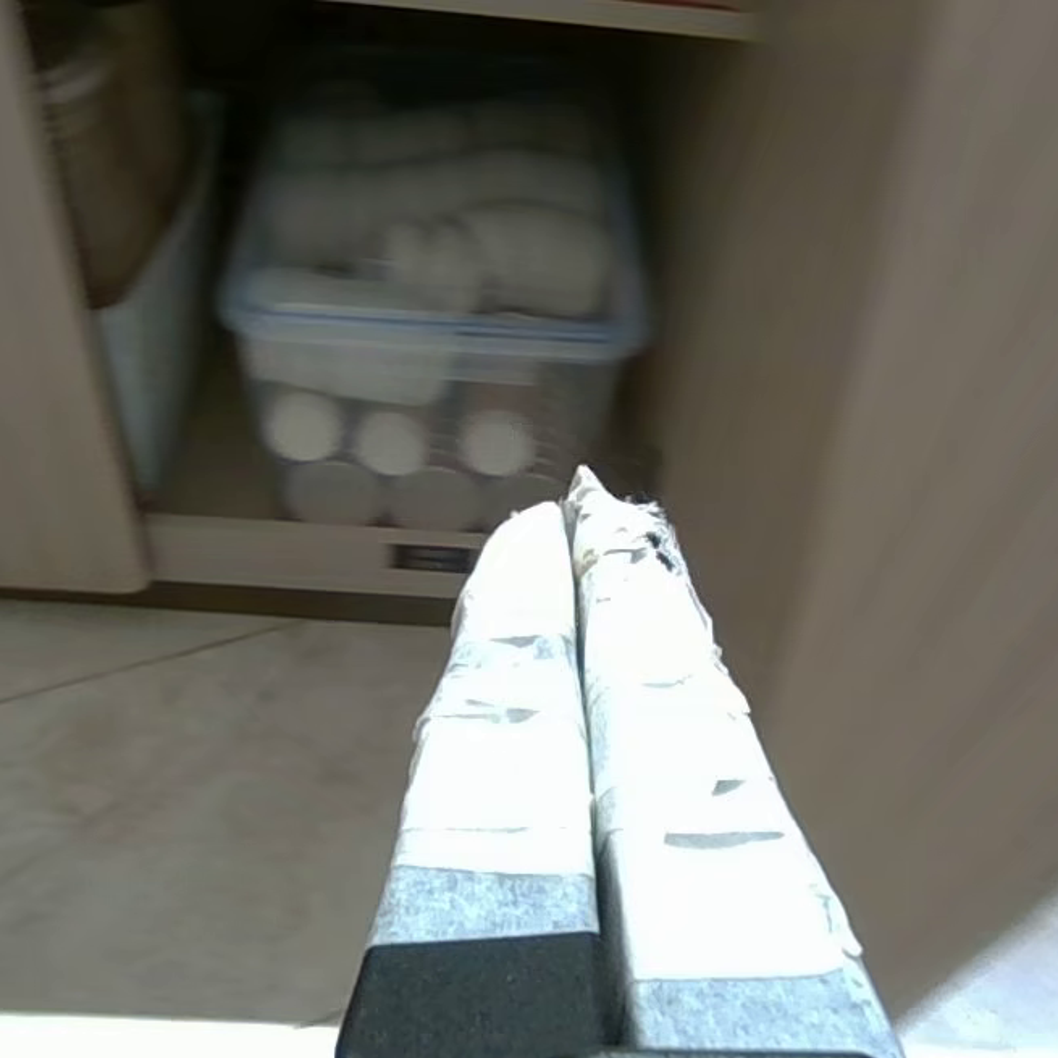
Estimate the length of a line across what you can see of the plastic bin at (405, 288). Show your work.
Physical size ≈ 30.2 cm
Edges: (225, 275), (645, 307)
Apparent size = √((645 − 225)² + (307 − 275)²) = 421 px
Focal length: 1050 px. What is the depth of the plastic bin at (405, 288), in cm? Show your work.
Distance = focal length × physical size ÷ apparent size = 1050 × 30.2 ÷ 421 = 75.3 cm
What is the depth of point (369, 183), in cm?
86.7
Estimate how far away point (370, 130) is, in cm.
90.5
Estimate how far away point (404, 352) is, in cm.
73.9
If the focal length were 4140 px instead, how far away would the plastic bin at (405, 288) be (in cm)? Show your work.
Distance = focal length × physical size ÷ apparent size = 4140 × 30.2 ÷ 421 = 297.0 cm
